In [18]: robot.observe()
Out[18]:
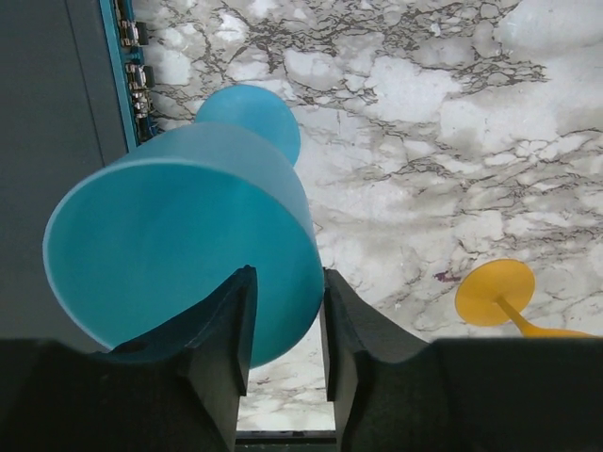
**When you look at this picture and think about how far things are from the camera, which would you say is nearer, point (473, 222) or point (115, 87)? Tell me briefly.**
Point (115, 87), I think.

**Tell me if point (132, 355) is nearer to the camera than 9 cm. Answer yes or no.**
Yes

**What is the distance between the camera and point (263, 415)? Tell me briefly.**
Roughly 39.2 cm.

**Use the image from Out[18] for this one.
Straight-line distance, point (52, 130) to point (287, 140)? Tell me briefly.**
I get 14.2 cm.

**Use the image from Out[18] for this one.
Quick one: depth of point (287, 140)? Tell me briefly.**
I'd say 25.9 cm.

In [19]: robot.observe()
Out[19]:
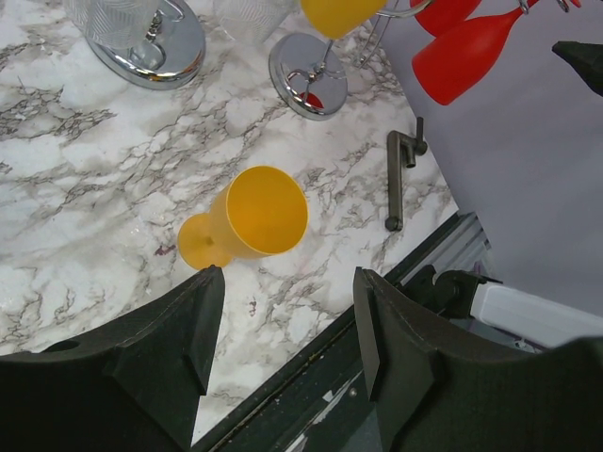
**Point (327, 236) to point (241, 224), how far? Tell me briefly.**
About 20.1 cm.

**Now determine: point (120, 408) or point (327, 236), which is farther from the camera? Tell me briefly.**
That would be point (327, 236).

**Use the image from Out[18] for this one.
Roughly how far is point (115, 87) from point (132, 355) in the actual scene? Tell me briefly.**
approx 18.5 cm

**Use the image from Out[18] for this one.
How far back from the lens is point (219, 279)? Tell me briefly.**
Its depth is about 16.9 cm.

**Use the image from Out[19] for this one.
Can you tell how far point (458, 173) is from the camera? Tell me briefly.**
79.3 cm.

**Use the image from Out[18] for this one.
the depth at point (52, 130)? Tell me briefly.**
Approximately 20.9 cm.

